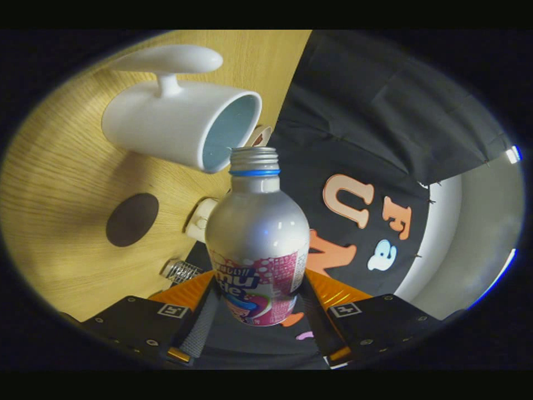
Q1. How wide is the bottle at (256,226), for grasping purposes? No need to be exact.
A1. 0.06 meters

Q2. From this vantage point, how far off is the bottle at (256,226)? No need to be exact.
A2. 0.09 meters

